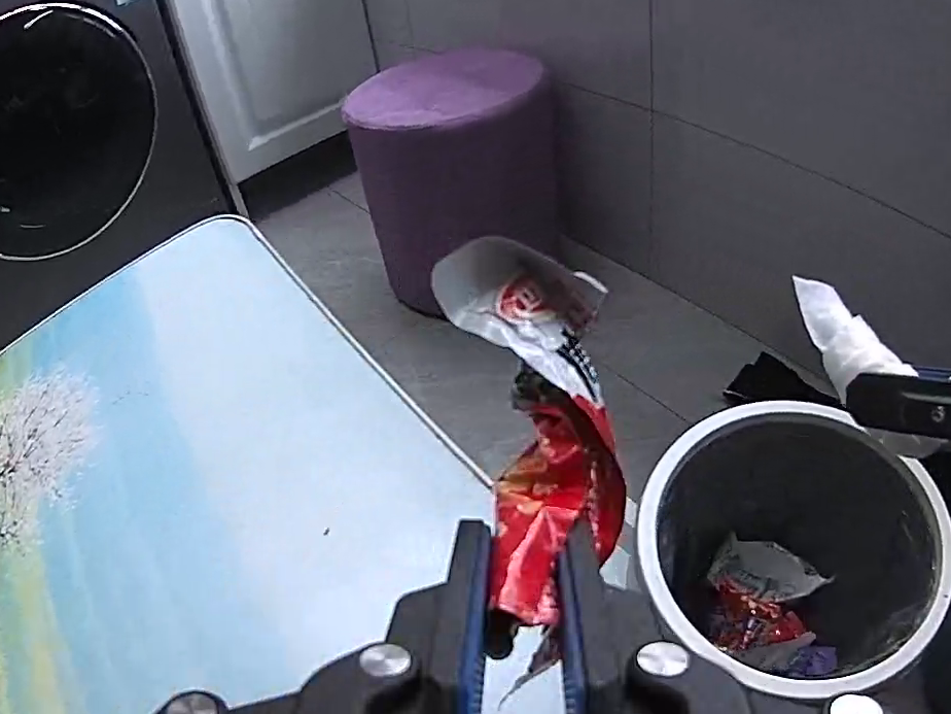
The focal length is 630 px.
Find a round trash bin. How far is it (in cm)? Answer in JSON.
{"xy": [781, 471], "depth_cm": 52.4}
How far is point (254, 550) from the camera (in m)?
0.22
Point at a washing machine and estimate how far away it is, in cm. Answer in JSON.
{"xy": [32, 123], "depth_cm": 79.5}
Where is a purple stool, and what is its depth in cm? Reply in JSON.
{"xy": [450, 136], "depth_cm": 76.5}
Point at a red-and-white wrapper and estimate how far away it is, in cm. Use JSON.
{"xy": [495, 290], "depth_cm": 15.2}
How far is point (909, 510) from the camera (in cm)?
43.2
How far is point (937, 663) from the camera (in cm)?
46.1
